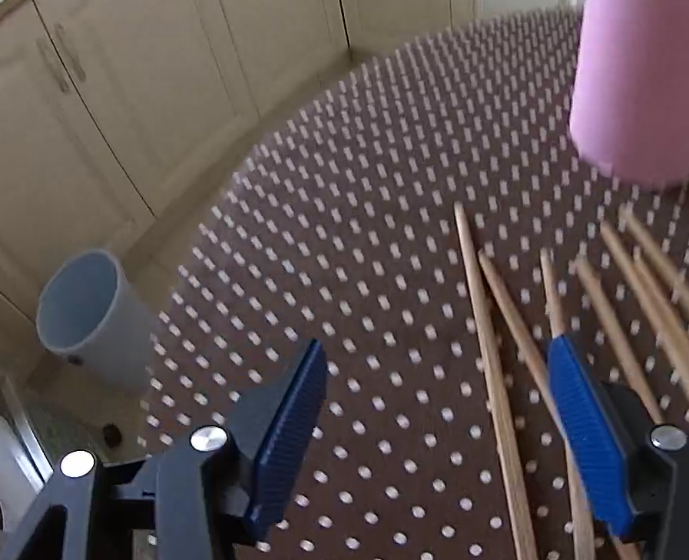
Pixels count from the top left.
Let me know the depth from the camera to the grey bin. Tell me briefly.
Maybe 0.944 m.
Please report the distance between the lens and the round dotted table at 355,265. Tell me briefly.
0.211 m.
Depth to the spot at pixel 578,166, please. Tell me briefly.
Estimated at 0.214 m.
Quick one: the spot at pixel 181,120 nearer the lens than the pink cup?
Nope
